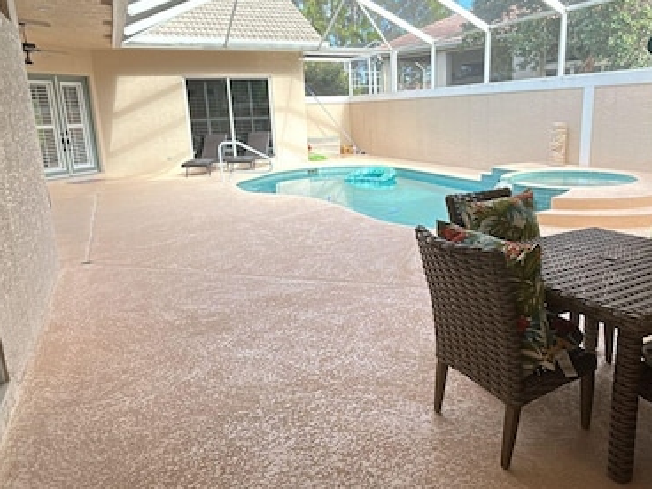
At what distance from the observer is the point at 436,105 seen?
10.1m

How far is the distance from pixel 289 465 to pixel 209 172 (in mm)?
8701

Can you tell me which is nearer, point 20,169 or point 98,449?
point 98,449

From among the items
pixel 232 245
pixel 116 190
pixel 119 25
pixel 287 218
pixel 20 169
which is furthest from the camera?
pixel 116 190

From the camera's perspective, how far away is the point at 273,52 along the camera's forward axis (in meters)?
10.6

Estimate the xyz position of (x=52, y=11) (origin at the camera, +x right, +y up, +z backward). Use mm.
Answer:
(-3134, 2697, -5835)

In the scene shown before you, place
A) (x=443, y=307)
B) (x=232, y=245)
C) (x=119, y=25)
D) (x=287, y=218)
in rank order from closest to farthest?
(x=443, y=307)
(x=232, y=245)
(x=287, y=218)
(x=119, y=25)

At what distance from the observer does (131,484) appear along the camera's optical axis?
1792 mm

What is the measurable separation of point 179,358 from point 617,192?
4.73 m

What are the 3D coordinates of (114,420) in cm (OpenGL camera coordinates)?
(-86, -72, -215)

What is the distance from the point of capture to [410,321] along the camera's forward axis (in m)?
2.88

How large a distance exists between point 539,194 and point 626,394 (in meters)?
5.29

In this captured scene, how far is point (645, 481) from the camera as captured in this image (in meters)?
1.62

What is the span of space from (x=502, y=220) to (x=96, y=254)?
145 inches

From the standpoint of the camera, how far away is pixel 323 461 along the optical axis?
5.99ft

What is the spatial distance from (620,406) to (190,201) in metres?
6.16

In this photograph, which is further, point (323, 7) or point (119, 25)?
point (323, 7)

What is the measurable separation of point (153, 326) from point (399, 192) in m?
6.41

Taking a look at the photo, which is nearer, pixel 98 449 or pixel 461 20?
pixel 98 449

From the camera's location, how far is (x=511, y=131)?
27.7ft

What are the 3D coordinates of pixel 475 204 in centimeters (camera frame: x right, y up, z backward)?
(68, 18, -221)

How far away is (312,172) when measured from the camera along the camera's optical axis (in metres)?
10.5

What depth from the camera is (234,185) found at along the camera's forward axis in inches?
333
